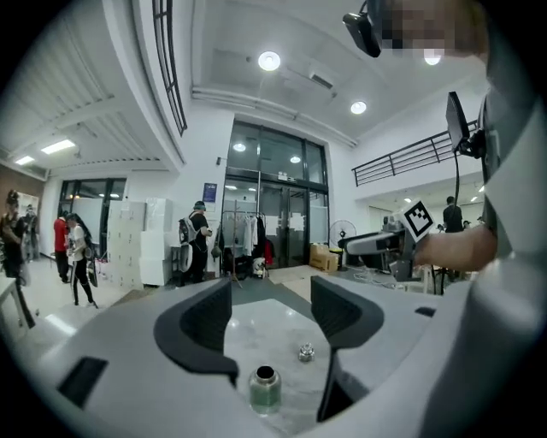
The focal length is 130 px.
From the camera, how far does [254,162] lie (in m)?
3.63

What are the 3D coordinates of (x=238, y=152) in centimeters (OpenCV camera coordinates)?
(-98.2, -185.4, 346.5)

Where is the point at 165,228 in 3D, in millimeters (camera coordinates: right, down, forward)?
(-2129, 245, 2155)

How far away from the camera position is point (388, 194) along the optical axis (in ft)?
12.15

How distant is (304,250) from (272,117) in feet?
14.70

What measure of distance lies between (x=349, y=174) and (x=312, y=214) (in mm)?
2559

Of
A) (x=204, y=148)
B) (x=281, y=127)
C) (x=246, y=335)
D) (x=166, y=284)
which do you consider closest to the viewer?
(x=246, y=335)

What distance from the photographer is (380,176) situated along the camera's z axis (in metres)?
3.75

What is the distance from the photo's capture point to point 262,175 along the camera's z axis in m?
3.57

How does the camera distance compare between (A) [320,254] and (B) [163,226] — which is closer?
(B) [163,226]

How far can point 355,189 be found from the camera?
4.72 metres

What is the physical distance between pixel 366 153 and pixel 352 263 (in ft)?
14.11

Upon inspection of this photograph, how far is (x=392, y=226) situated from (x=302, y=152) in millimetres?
4904

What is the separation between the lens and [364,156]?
4.36 metres

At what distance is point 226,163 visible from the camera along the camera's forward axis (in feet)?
9.90

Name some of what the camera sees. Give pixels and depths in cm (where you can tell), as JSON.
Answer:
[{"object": "hall", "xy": [198, 240], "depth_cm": 198.0}, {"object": "cup", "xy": [264, 388]}, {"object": "lid", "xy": [305, 351]}]

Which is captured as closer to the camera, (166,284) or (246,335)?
(246,335)

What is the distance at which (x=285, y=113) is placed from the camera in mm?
3576
